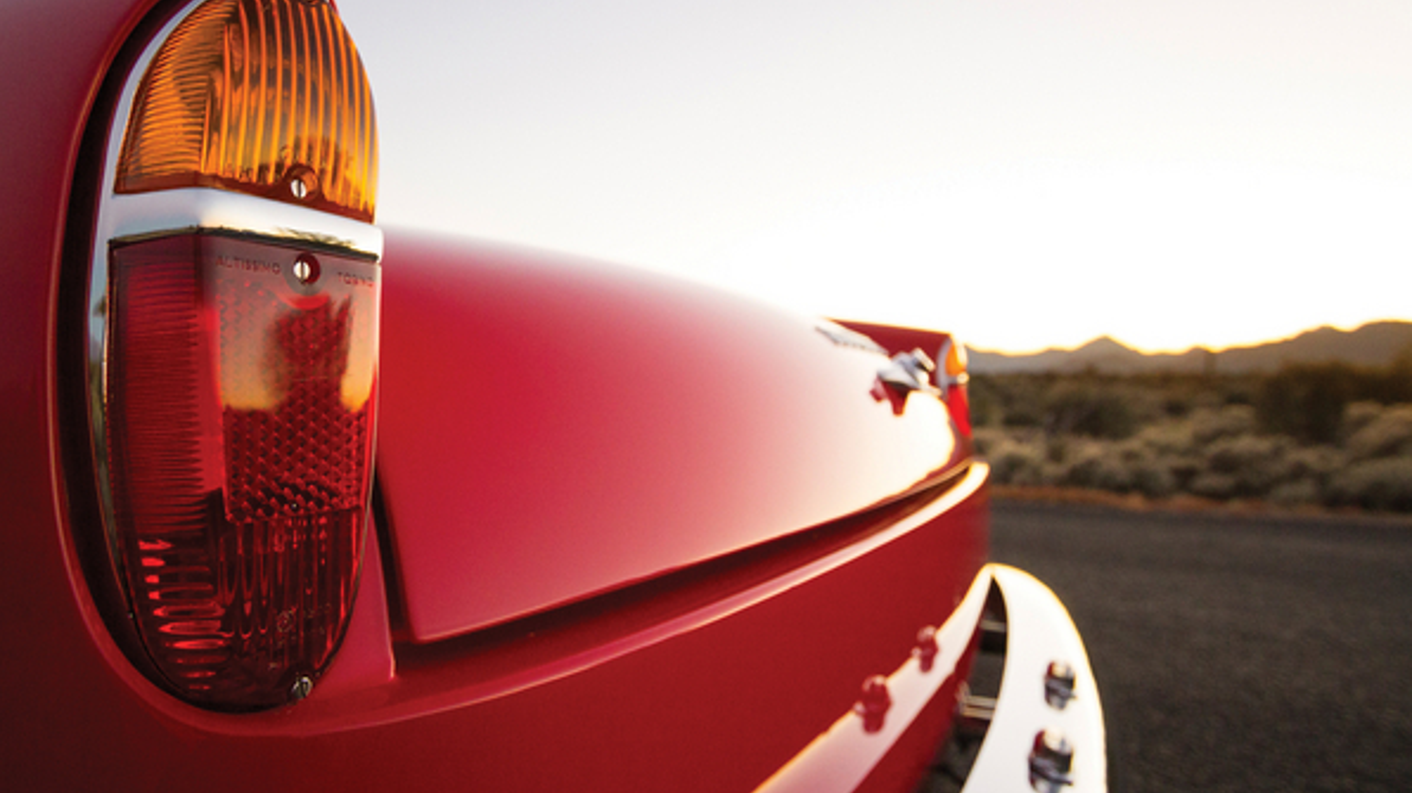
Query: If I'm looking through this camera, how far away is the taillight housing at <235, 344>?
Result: approximately 26.3 centimetres
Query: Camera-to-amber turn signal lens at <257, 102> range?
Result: approximately 27.2 centimetres
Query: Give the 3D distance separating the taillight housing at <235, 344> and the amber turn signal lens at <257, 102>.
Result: approximately 6.7 centimetres
